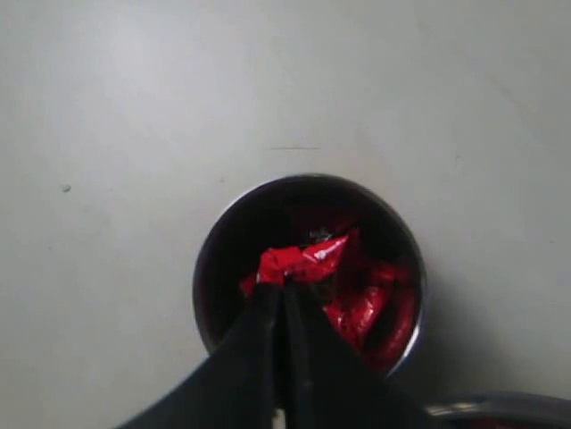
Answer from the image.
### Is it the spot at (127, 96) or the spot at (538, 316) that's closer to the camera? Tell me briefly.
The spot at (538, 316) is closer.

### Which of these is closer to the viewer: the spot at (305, 344) or the spot at (336, 44)? Tell me briefly.
That's the spot at (305, 344).

### Report the point-to-point distance between the spot at (336, 44) and the spot at (305, 344). Tell me briefly.
That's roughly 6.6in.

### How far does the spot at (501, 143) lie from the point of view of this shot? Tell me briefly.
The depth is 7.7in.

### The spot at (159, 105) and the spot at (538, 316): distance? Tell me briefly.
Around 7.8in.

### I'd like the distance from the camera to the spot at (159, 105). Tell me briefly.
The depth is 8.8in.

### How far is it from the spot at (127, 96) over to the spot at (148, 141)? Tell me briefly.
Looks like 1.1in.

